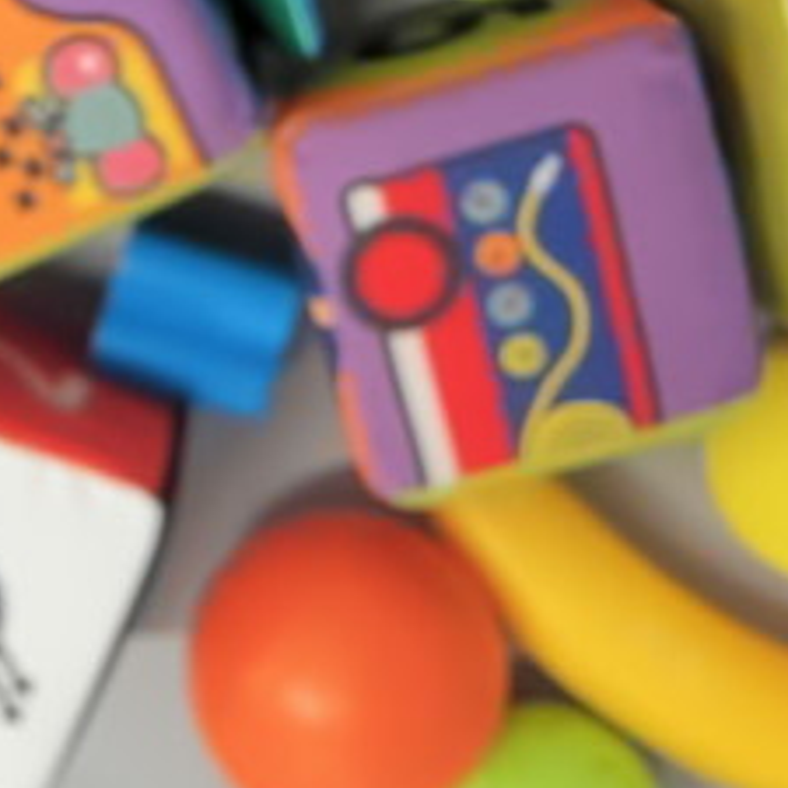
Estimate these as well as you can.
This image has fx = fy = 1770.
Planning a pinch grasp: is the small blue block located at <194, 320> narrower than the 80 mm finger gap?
yes
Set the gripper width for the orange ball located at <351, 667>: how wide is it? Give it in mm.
70 mm
